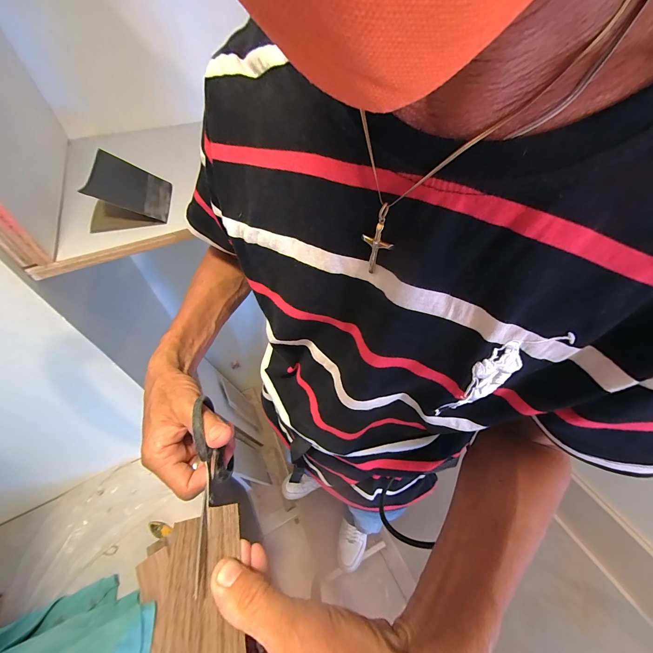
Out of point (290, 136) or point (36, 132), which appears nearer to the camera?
point (290, 136)

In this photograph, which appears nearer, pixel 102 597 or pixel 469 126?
pixel 469 126

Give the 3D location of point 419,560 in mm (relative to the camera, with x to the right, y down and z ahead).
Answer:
(450, 1128, 1350)

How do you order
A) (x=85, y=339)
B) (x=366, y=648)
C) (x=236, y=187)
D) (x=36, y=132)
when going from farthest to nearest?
(x=36, y=132) → (x=85, y=339) → (x=236, y=187) → (x=366, y=648)

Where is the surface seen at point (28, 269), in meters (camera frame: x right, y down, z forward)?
(-0.416, -0.079, 0.390)

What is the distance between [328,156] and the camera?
0.157 metres

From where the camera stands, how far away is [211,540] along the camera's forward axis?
183mm

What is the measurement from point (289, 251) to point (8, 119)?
2.149ft

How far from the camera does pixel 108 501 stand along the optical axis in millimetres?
748

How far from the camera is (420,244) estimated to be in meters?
0.149

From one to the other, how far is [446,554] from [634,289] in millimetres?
201

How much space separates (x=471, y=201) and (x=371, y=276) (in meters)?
0.070

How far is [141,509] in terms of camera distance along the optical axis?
0.736 m

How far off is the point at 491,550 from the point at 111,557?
34.93 inches

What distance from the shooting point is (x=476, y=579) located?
178 mm

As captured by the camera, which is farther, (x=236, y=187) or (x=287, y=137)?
(x=236, y=187)

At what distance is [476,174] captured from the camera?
124 millimetres

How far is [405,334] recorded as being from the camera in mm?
181

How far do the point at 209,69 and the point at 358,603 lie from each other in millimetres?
1832

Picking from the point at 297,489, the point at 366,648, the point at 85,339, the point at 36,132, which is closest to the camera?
the point at 366,648

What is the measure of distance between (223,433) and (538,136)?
0.251m

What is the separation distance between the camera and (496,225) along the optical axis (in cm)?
13.1

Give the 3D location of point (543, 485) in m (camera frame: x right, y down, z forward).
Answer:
(0.181, 0.132, 0.232)
